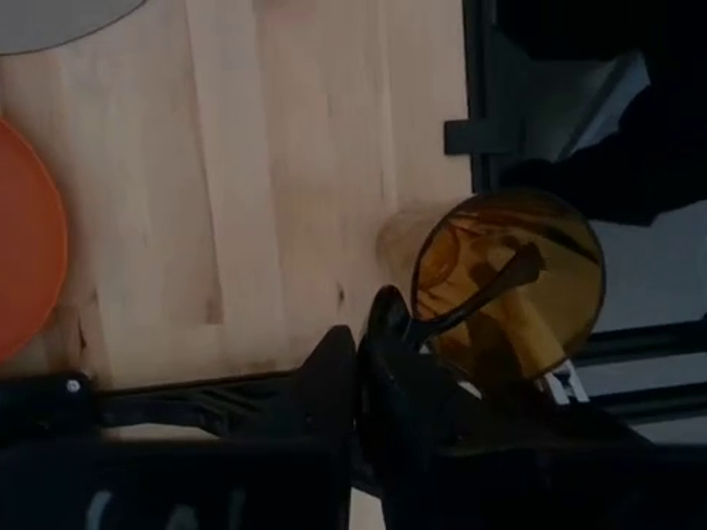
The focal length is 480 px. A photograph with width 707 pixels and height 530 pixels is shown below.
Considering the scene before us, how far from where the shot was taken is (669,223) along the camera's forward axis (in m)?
0.420

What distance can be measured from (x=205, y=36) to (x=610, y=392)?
16.76 inches

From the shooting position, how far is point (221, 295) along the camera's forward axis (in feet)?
1.157

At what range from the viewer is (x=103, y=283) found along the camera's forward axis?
334 millimetres

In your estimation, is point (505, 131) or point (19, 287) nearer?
point (19, 287)

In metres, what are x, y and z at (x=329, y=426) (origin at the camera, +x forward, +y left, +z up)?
(0.063, 0.003, -0.021)

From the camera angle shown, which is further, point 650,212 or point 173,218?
point 650,212

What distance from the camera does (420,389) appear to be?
7.5 centimetres

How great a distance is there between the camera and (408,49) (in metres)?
0.358

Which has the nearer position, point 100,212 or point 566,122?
point 100,212

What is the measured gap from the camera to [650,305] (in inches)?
16.79

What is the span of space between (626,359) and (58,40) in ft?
1.637

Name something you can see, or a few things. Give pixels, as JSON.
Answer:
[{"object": "amber glass", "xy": [558, 305]}]

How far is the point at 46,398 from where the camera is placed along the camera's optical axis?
31.8 cm

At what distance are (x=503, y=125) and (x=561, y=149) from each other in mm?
55

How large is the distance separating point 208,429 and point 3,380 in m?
0.156

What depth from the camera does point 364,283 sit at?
373 millimetres

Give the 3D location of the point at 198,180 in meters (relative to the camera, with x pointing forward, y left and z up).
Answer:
(0.339, 0.113, 0.061)
